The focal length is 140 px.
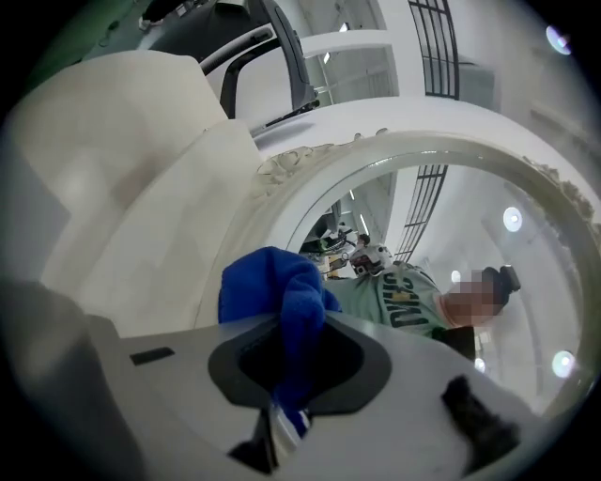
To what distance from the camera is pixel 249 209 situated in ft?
0.742

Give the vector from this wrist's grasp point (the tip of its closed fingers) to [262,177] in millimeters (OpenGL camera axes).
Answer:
(-77, 181, -162)

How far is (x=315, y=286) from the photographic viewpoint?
0.327 ft

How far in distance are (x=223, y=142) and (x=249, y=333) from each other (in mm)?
355

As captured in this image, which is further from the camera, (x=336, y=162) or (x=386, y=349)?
(x=336, y=162)

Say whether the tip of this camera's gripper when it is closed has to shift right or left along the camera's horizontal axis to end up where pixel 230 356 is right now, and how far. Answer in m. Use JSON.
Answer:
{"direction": "left", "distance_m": 0.024}

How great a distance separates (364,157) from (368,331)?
0.852 feet

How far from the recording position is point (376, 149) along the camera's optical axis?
215mm

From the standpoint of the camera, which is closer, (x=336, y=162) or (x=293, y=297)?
(x=293, y=297)

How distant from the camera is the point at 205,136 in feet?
0.696

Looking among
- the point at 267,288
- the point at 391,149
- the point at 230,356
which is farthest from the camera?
the point at 391,149

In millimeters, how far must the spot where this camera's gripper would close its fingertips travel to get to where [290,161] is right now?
255

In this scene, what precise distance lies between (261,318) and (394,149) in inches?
12.86

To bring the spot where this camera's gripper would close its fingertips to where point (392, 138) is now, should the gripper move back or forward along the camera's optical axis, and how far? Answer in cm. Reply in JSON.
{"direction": "forward", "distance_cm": 10.2}

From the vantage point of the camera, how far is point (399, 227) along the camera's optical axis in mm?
3094

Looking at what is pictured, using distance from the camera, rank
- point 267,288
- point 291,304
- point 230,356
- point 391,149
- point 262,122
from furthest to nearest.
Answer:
point 262,122 > point 391,149 > point 267,288 > point 291,304 > point 230,356

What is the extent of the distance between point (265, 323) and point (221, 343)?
0.099ft

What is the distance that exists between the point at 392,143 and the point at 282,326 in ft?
1.061

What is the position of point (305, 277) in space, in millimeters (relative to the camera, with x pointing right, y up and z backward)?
(2, -28, -103)

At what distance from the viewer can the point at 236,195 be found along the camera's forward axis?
0.820 feet

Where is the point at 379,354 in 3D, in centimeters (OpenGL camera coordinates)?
(3.3, -5.0, -4.7)

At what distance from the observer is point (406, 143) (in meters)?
0.206

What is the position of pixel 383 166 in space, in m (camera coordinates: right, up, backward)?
(0.152, 0.139, -0.232)

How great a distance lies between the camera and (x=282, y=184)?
0.233 metres

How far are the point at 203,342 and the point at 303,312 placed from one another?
0.058 metres

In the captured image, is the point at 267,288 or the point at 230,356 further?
the point at 267,288

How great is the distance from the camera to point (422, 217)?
9.569ft
